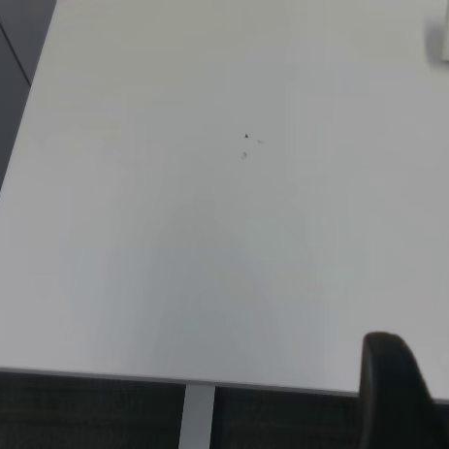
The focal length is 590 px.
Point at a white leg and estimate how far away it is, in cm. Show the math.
Position in the image: (194, 441)
Endpoints: (181, 424), (210, 426)
Size in pixels = √((210 − 181)² + (426 − 424)²) = 29 px
True size ≈ 6.0 cm
Distance from the camera = focal length × true size / size in pixels = 590 × 6.0 / 29 = 122.1 cm
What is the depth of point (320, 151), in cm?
56.6
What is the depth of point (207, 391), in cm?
126.3
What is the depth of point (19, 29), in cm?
109.5
